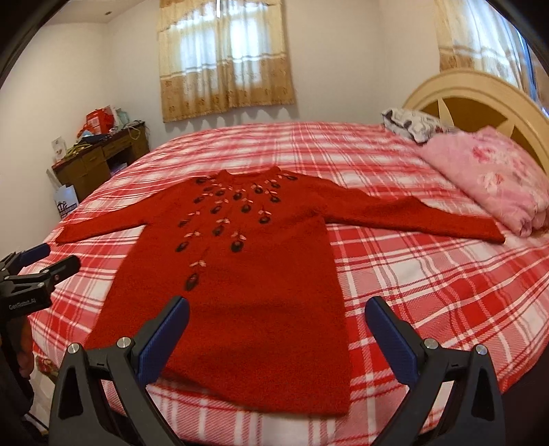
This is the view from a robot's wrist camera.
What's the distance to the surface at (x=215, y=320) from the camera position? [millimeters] approximately 216 millimeters
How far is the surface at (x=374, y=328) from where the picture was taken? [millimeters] approximately 98 millimeters
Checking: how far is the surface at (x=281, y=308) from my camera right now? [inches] approximately 8.8 inches
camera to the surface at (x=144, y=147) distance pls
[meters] approximately 2.021 meters
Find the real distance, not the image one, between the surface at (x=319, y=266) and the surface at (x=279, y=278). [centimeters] approximately 5.3 centimeters
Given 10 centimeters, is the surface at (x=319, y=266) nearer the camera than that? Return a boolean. false
